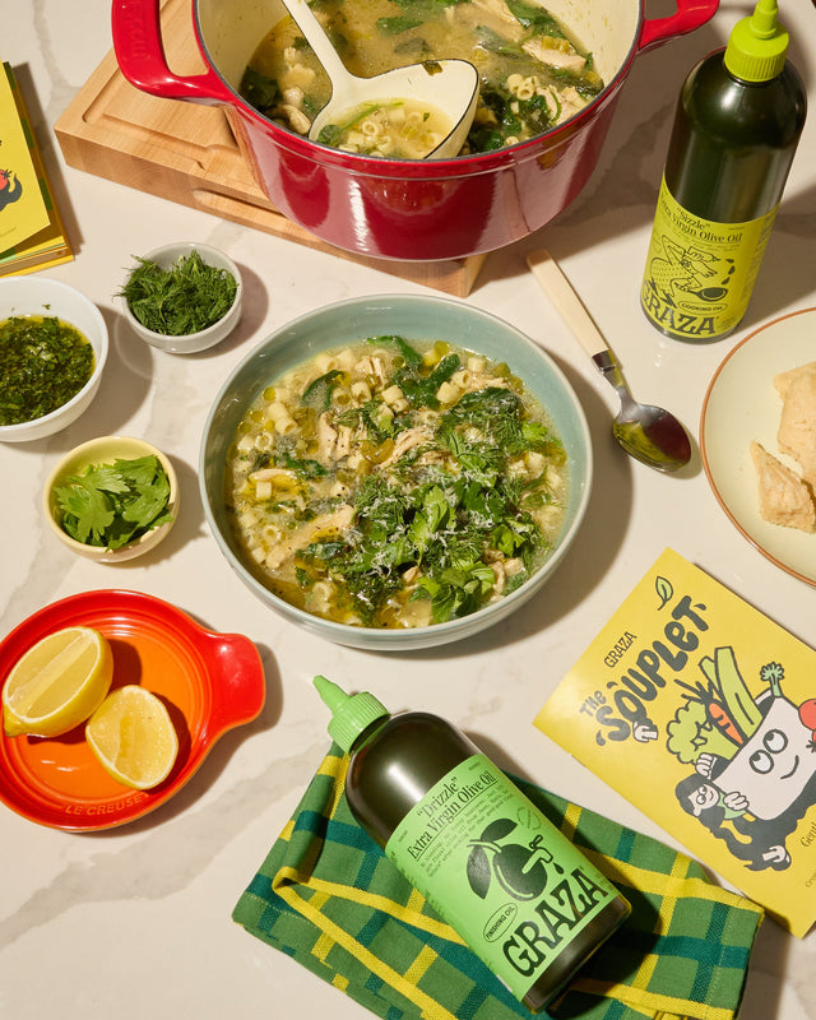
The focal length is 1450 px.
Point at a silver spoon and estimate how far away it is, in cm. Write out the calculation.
Pixel: (631, 417)
Endpoints: (534, 251), (675, 468)
Size in pixels = sqrt((675 - 534)**2 + (468 - 251)**2) = 259 px
True size ~ 15.0 cm
Depth = focal length * true size / size in pixels = 1450 * 15.0 / 259 = 84.0 cm
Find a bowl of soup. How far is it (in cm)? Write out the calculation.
Pixel: (394, 471)
Endpoints: (199, 478), (589, 459)
Size in pixels = sqrt((589 - 199)**2 + (478 - 459)**2) = 390 px
True size ~ 22.1 cm
Depth = focal length * true size / size in pixels = 1450 * 22.1 / 390 = 82.2 cm
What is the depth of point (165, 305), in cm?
87.2
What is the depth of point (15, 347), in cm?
87.0
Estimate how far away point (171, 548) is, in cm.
84.6
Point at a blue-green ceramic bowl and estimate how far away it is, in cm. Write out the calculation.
Pixel: (413, 329)
Endpoints: (203, 444), (585, 425)
Size in pixels = sqrt((585 - 203)**2 + (444 - 425)**2) = 382 px
True size ~ 21.9 cm
Depth = focal length * true size / size in pixels = 1450 * 21.9 / 382 = 83.1 cm
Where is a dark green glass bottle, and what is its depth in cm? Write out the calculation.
Pixel: (473, 845)
Endpoints: (318, 677), (583, 963)
Size in pixels = sqrt((583 - 318)**2 + (963 - 677)**2) = 390 px
True size ~ 18.8 cm
Depth = focal length * true size / size in pixels = 1450 * 18.8 / 390 = 69.9 cm
